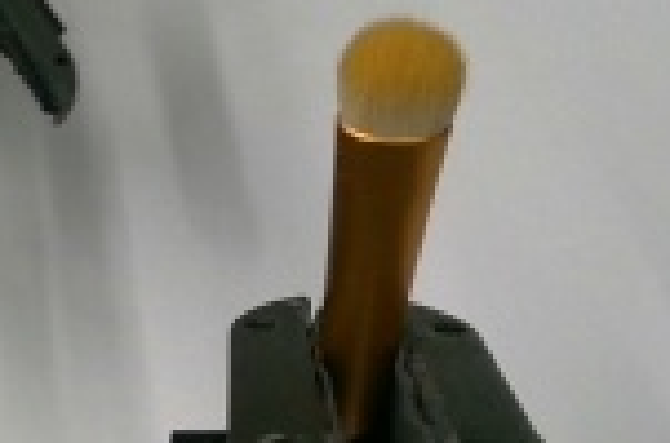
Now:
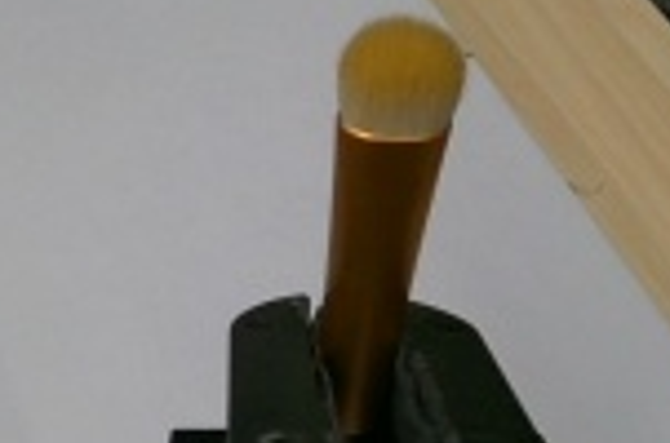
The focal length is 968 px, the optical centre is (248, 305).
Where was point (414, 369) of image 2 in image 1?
on the gripper
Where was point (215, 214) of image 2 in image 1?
out of view
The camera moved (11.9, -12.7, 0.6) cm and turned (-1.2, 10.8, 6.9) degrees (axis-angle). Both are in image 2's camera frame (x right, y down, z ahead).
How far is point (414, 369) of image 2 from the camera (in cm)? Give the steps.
In image 1: it moves with the camera, so can't triangulate
Depth by eye ≈ 9.2 cm
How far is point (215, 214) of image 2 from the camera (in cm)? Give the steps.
In image 1: out of view, so can't triangulate
Depth by eye ≈ 35.7 cm
